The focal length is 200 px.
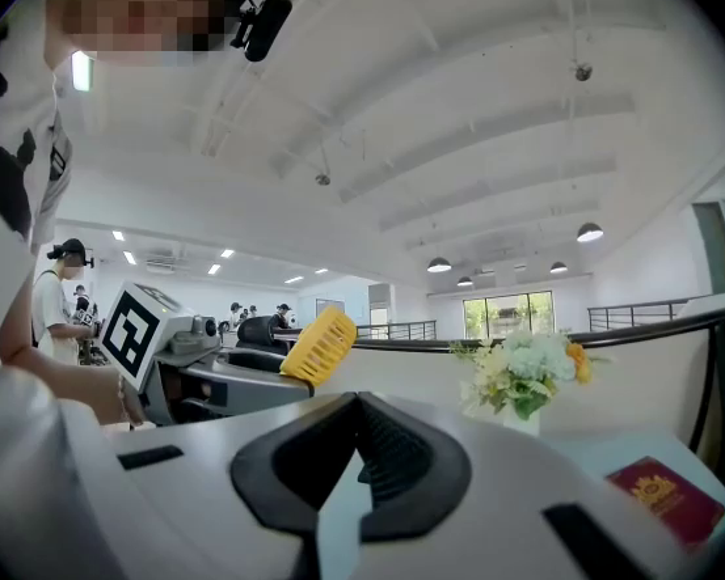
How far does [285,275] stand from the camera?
567.6cm

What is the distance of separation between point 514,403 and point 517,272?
6.263 metres

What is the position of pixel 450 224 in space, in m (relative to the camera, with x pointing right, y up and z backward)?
(2.108, 1.581, -4.434)

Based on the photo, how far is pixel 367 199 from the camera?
3894 millimetres

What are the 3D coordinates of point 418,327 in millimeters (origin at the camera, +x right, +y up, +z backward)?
(1575, -1054, -5338)

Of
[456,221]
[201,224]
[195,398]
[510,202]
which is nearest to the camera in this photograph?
[195,398]

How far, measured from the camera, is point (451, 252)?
212.27 inches

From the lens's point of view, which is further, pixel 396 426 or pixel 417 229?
pixel 417 229

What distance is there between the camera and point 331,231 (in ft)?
12.798

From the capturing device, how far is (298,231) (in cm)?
336.9

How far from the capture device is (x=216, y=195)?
2364 millimetres

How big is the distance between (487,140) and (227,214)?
158.80 inches

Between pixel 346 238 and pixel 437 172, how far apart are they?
2205 millimetres

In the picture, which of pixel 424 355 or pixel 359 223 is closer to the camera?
pixel 424 355

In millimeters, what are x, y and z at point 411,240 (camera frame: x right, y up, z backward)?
(1274, 1312, -5054)

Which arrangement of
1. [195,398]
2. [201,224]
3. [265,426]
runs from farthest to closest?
[201,224]
[195,398]
[265,426]

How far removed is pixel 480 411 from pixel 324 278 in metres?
5.284

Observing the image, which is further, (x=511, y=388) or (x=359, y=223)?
(x=359, y=223)

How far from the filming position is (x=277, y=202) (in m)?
3.065

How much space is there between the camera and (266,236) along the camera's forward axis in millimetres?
2941

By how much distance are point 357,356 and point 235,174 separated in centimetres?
327.8

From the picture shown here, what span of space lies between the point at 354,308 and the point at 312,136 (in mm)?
4171

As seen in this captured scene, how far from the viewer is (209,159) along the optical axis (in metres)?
2.114
